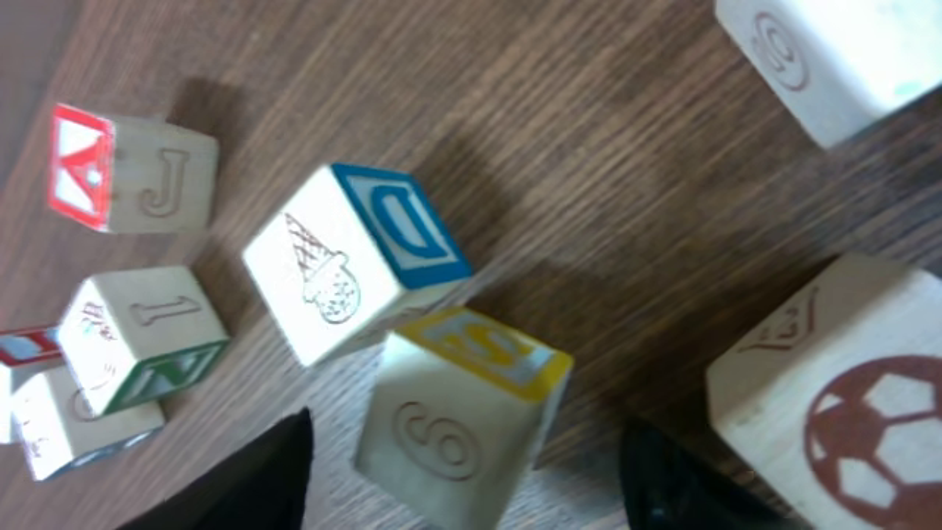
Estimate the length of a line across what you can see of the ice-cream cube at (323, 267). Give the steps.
Physical span ≈ 4.2 cm
Endpoints: (265, 302), (430, 205)
Span in the image = sqrt((430 - 265)^2 + (302 - 205)^2) = 191 px
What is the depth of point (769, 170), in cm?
8.4
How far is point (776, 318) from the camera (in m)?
0.080
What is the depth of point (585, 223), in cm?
10.0
